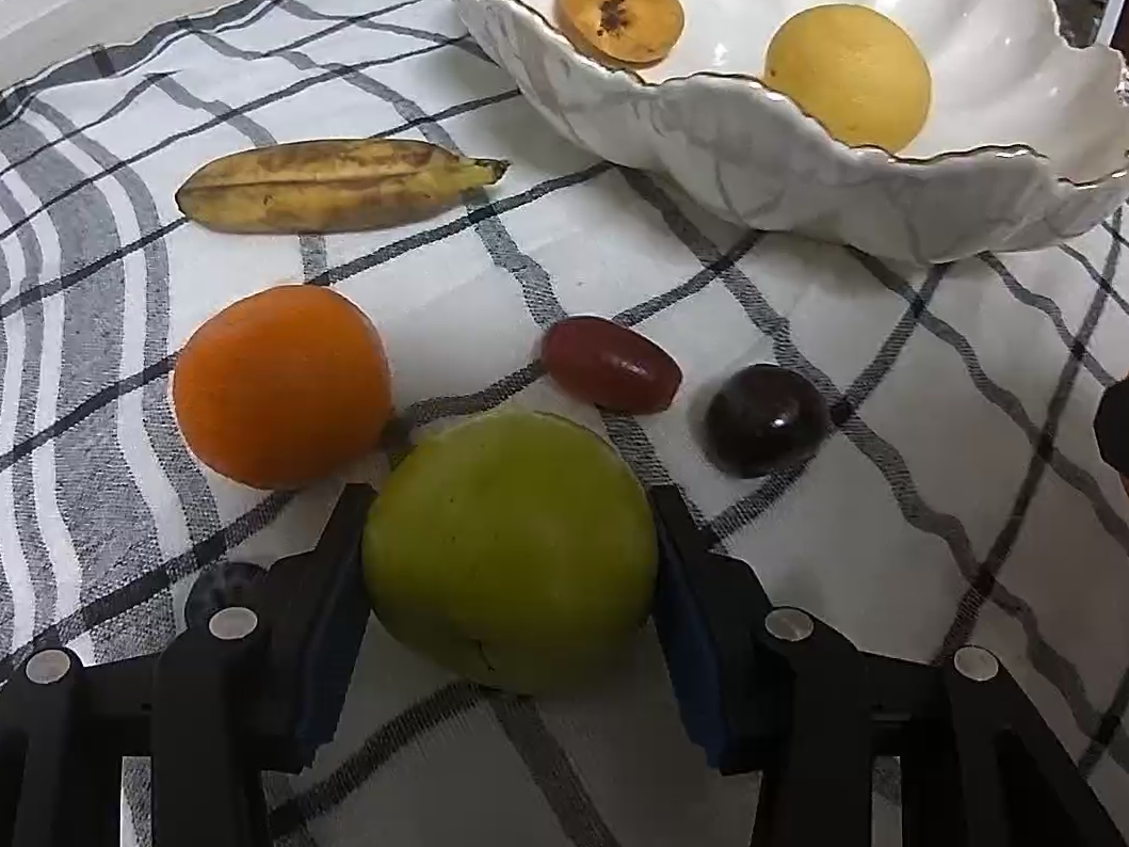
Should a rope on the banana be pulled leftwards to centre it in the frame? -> no
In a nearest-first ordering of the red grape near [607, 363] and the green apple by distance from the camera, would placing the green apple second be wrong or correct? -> wrong
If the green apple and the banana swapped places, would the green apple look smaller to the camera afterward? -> yes
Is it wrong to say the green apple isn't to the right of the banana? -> yes
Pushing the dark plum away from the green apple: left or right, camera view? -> right
